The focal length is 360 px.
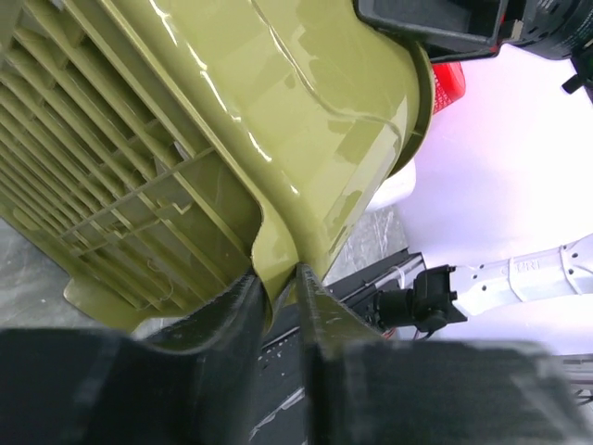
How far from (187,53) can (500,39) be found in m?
0.18

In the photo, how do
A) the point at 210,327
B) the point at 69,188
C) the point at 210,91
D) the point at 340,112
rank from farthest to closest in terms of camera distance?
the point at 69,188, the point at 340,112, the point at 210,91, the point at 210,327

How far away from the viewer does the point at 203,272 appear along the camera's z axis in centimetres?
17.9

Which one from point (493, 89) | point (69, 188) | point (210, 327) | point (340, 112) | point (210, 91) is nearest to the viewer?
point (210, 327)

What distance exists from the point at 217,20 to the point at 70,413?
11.5 cm

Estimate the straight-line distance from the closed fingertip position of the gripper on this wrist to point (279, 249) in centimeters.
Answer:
1.9

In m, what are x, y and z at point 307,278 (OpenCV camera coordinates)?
(0.004, 0.018, 0.119)

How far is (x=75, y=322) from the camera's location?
0.27 m

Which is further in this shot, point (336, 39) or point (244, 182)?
point (336, 39)

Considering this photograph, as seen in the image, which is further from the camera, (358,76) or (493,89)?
(493,89)

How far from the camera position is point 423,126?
8.94 inches

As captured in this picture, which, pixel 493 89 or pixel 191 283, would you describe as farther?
pixel 493 89

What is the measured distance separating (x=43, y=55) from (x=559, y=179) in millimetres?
830

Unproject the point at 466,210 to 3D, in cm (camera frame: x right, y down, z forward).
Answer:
(38.1, -3.1, 80.3)

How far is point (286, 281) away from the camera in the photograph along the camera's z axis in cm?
13.9

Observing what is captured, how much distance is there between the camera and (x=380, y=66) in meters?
0.18

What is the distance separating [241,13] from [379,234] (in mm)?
653

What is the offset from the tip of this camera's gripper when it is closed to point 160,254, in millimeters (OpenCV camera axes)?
(-63, -2, 38)

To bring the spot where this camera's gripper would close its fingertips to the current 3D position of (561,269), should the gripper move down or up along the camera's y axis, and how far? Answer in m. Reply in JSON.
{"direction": "down", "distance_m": 0.038}

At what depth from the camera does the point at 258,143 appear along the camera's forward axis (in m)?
0.12

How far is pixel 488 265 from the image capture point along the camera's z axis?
517mm

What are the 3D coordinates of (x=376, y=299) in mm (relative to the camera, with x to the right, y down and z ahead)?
(142, 130, 630)

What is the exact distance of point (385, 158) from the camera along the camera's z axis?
18.4cm

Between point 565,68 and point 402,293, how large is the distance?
1.712 ft

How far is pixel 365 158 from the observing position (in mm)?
164

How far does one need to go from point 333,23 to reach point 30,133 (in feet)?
0.49

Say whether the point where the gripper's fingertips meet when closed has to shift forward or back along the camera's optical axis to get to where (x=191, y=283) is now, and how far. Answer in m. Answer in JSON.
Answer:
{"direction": "forward", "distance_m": 0.042}
